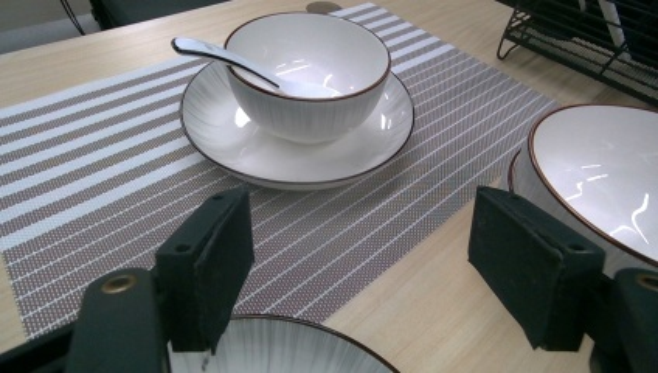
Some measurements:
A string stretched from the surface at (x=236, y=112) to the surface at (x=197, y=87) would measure 3.6 cm.
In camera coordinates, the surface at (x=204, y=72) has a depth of 28.1 cm.
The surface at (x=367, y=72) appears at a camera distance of 25.6 cm.
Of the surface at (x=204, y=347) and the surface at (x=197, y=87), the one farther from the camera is the surface at (x=197, y=87).
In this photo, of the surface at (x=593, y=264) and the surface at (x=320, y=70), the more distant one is the surface at (x=320, y=70).
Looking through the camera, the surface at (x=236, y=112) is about 28.8 cm away.
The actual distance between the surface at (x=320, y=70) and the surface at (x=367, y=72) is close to 4.2 cm.
